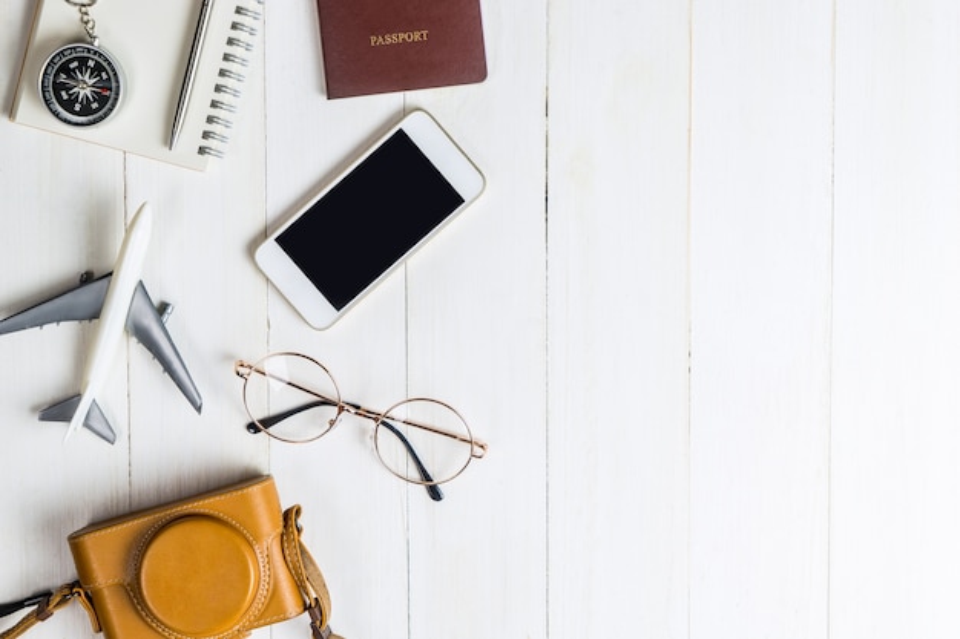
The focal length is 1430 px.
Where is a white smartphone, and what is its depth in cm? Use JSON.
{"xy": [368, 218], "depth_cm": 75.4}
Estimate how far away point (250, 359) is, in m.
0.765
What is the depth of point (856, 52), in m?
0.771
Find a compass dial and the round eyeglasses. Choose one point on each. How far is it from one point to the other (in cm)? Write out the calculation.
Compass dial: at (80, 85), depth ≈ 72.9 cm
Round eyeglasses: at (319, 408), depth ≈ 76.8 cm
Gap across the image ≈ 20.5 cm
Depth gap = 76.8 - 72.9 = 3.9 cm
Total distance = √(gap across the image² + depth gap²) = √(20.5² + 3.9²) = 20.9 cm
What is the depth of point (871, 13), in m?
0.770
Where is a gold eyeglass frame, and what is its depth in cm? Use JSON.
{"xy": [359, 412], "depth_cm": 75.9}
